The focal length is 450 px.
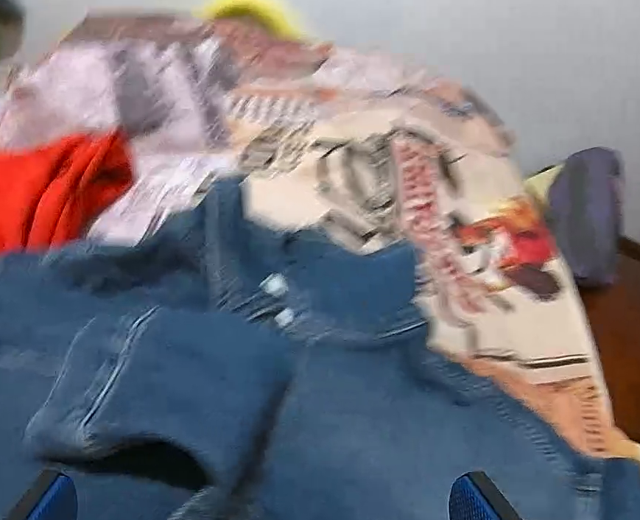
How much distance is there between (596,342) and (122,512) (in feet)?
4.399

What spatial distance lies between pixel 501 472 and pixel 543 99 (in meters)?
1.387

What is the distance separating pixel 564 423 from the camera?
0.310 meters

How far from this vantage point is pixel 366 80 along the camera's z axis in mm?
660

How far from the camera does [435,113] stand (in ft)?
2.032

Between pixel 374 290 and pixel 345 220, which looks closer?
pixel 374 290

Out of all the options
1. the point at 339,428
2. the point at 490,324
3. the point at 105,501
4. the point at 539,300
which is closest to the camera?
the point at 105,501

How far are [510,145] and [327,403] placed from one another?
2.038 feet

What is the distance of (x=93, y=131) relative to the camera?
1.644ft

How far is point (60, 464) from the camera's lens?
0.182m

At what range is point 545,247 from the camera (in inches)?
20.60

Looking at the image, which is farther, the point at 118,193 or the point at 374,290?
the point at 118,193

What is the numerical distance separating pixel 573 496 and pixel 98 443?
0.302m

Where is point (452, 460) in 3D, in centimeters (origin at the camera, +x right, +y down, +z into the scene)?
(9.0, 12.5, 26.4)

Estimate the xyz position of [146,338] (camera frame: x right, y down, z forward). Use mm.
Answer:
(-93, 41, 229)

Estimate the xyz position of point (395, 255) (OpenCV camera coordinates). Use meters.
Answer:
(0.058, -0.004, 0.347)

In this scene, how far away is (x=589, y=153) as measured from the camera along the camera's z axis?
1.274 metres

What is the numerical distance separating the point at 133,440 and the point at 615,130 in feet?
5.497

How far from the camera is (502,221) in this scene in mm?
527

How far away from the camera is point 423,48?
4.207ft

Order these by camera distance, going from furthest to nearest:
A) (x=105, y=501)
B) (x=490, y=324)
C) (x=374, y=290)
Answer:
(x=490, y=324) > (x=374, y=290) > (x=105, y=501)

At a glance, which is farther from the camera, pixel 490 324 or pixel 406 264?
pixel 490 324

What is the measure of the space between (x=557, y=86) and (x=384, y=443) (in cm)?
142.5
